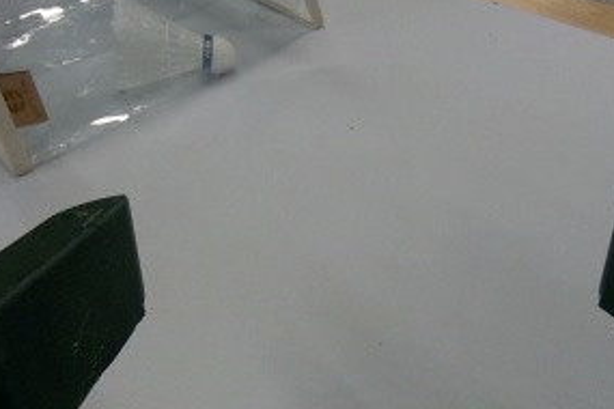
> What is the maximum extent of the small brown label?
2.9 cm
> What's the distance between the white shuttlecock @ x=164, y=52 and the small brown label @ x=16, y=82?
9.6 cm
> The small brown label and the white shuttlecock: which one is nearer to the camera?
the small brown label
